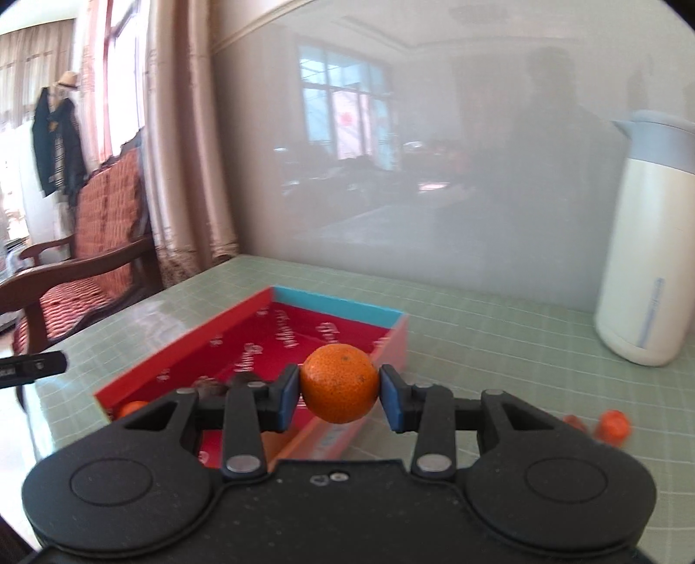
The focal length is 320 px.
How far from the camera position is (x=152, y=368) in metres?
0.250

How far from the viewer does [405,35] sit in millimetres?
371

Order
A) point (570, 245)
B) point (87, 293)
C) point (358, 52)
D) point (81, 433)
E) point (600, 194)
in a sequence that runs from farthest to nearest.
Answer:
point (87, 293), point (358, 52), point (570, 245), point (600, 194), point (81, 433)

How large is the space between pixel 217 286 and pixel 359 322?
32.7cm

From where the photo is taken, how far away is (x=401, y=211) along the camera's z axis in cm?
50.4

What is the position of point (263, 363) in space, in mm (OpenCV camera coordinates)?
(-82, 72, 330)

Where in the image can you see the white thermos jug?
[647, 242]

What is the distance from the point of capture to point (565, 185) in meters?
0.334

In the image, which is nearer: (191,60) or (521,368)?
(521,368)

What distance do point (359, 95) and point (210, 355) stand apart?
17.79 inches

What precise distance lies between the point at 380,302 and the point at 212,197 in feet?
1.567

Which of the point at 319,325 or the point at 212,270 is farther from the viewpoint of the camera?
the point at 212,270

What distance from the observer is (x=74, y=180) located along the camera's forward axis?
4.848ft

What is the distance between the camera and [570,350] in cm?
28.8

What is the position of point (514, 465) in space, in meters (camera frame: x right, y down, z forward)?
(0.035, 0.035, 0.052)

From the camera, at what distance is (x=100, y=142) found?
1374 mm

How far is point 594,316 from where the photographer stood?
334 mm

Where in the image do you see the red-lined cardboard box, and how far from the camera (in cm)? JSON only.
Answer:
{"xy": [256, 342], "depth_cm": 36.1}

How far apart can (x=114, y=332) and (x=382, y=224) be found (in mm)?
473
